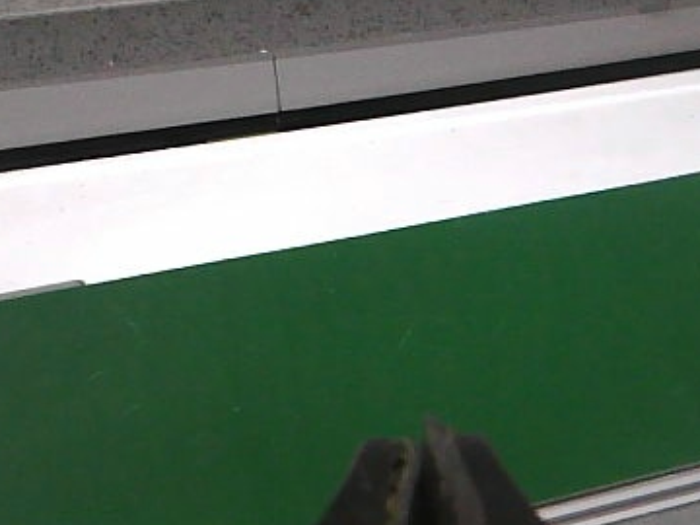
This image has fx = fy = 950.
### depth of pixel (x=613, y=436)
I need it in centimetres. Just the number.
33.2

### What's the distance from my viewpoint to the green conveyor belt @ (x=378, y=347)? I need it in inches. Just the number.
14.6

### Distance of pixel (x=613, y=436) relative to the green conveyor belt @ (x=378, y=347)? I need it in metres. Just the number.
0.095

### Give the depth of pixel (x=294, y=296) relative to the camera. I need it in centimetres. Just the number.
39.3

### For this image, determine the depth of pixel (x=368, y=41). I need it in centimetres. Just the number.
56.6

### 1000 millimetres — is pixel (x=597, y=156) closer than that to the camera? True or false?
True.

